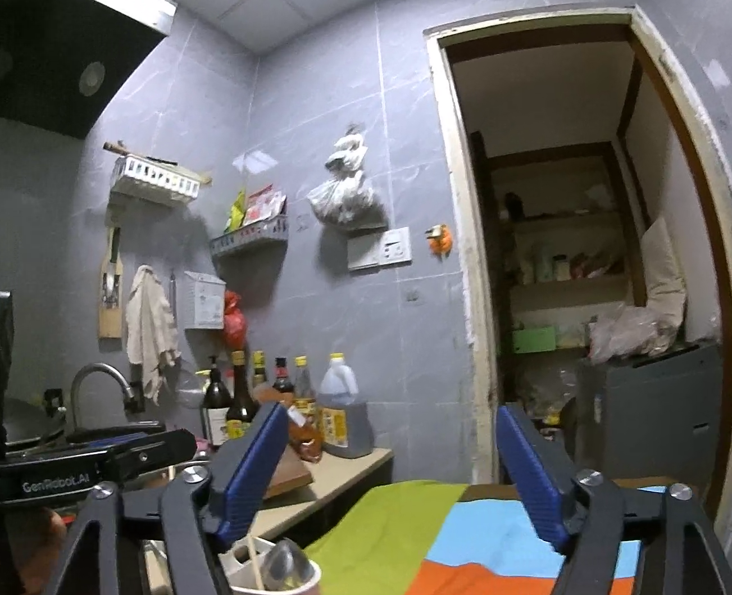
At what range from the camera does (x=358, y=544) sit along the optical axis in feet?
1.177

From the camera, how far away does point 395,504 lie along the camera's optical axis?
46.9 centimetres

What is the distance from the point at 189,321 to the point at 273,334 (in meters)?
0.261

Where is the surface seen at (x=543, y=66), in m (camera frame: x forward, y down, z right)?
(1.283, -1.185, 0.865)

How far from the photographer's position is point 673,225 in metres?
1.034

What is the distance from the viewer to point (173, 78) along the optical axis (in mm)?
877

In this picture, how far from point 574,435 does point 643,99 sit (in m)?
1.616

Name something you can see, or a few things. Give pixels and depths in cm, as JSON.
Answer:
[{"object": "grey tiled wall", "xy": [335, 108], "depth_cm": 99.7}]

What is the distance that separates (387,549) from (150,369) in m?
0.716

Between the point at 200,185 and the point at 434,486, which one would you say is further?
the point at 200,185

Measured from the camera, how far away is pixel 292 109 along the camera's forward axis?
1096mm

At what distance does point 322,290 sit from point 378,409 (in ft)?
1.151

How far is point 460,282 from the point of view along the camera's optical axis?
2.542ft

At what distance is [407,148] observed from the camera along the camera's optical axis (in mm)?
866

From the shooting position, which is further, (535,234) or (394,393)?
(535,234)

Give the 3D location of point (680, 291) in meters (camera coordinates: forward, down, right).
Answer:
(1.018, -0.046, 1.333)

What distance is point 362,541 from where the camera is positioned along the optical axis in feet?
1.194

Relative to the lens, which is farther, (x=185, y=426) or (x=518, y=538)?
(x=185, y=426)
